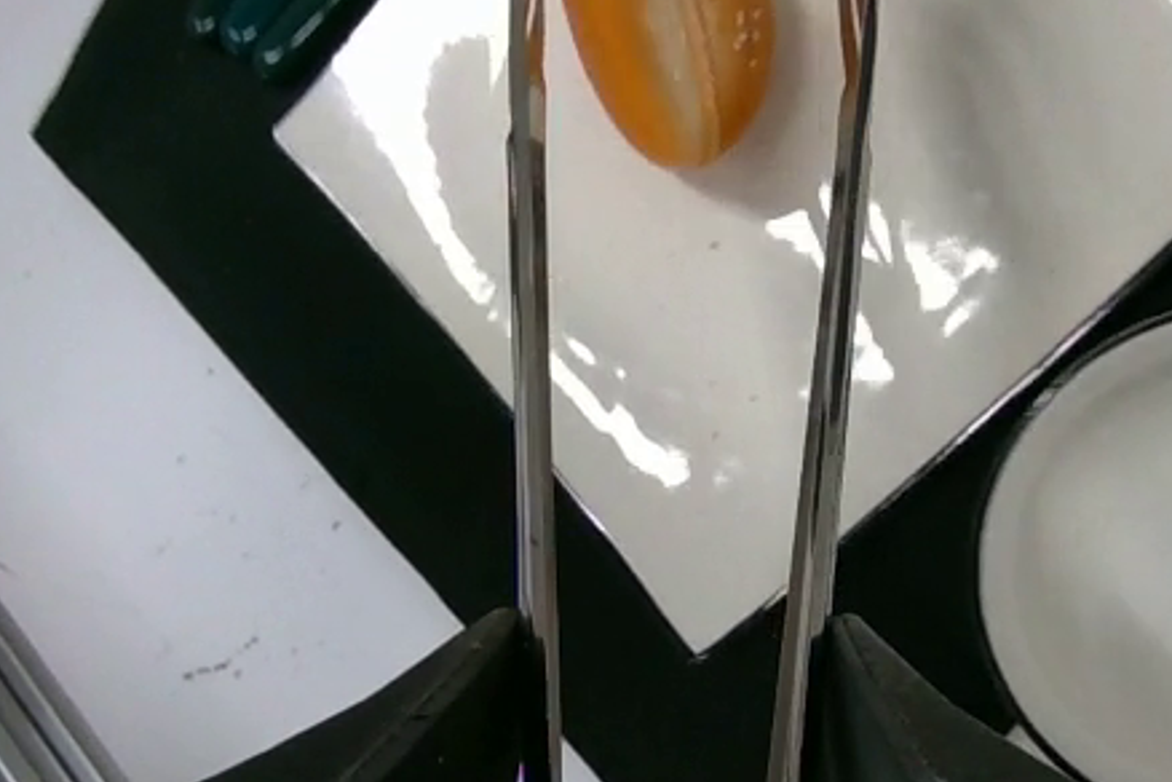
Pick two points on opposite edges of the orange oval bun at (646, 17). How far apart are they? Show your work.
Real size ~ 5.0 cm
Endpoints: (568, 17), (774, 17)
Size in the image = 774 - 568 = 206 px
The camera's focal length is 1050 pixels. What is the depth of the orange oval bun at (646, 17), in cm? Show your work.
Depth = focal length * real size / size in the image = 1050 * 5.0 / 206 = 25.5 cm
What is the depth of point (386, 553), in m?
0.34
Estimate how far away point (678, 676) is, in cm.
29.4
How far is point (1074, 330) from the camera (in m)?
0.24
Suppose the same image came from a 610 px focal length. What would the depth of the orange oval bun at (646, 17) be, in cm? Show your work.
Depth = focal length * real size / size in the image = 610 * 5.0 / 206 = 14.8 cm
